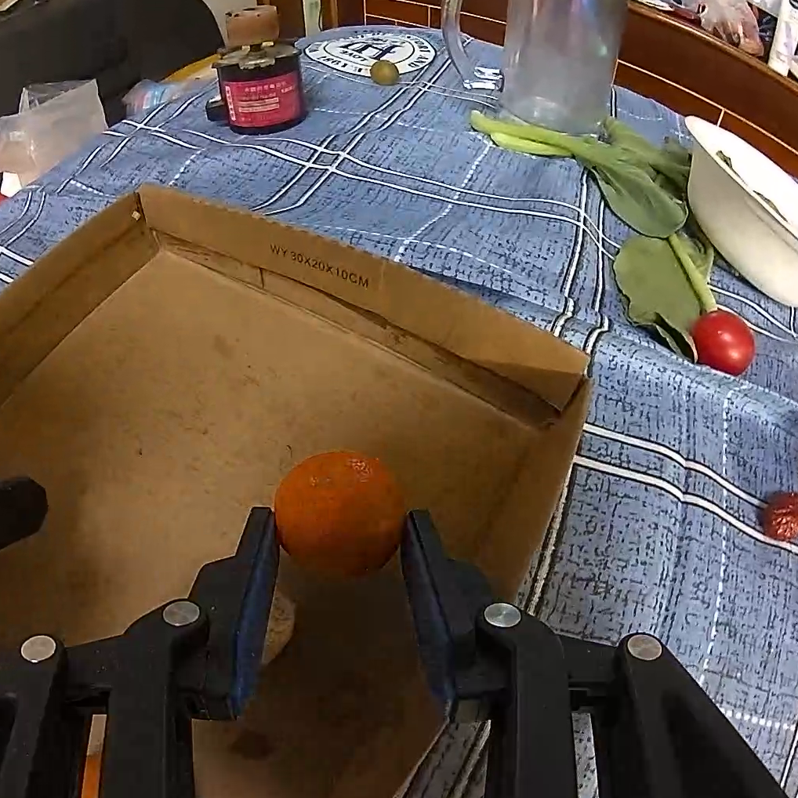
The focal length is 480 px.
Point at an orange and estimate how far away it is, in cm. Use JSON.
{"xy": [340, 508], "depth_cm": 11.0}
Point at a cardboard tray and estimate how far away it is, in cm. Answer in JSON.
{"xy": [187, 346], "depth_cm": 18.5}
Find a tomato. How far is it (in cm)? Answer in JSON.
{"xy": [723, 339], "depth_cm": 15.2}
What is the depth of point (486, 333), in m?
0.143
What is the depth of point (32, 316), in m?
0.177
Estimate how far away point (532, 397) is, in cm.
14.9
